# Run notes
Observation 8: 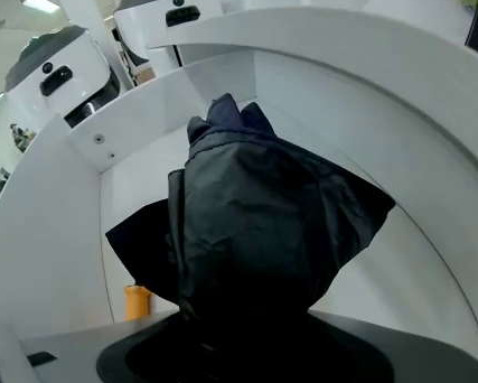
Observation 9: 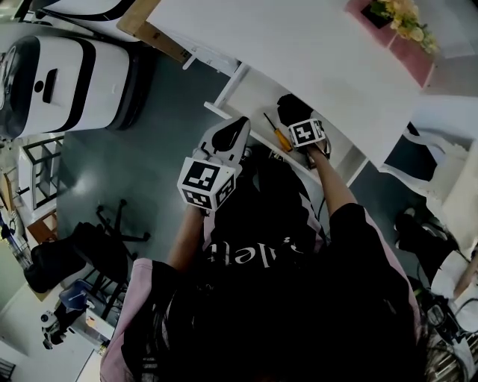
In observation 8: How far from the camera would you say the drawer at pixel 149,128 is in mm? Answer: I'd estimate 237 mm.
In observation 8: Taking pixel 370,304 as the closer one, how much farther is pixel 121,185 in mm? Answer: By about 118 mm.
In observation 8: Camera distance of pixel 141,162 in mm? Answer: About 233 mm.
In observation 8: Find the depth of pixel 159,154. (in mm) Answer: Roughly 239 mm from the viewpoint.
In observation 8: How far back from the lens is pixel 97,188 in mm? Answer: 210 mm, roughly.
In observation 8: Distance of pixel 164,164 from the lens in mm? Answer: It's roughly 225 mm from the lens.
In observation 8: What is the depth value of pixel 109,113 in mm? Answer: The depth is 195 mm.
